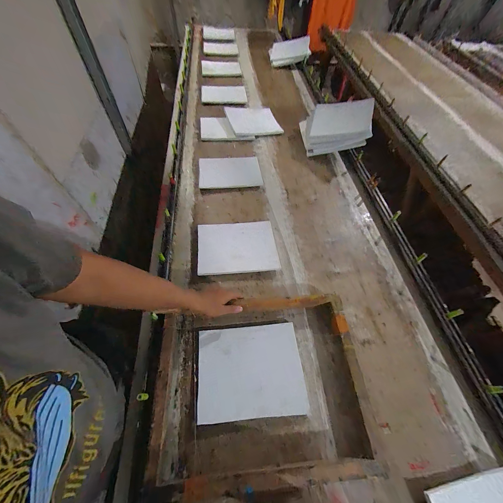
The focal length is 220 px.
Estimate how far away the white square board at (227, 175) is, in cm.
99.3
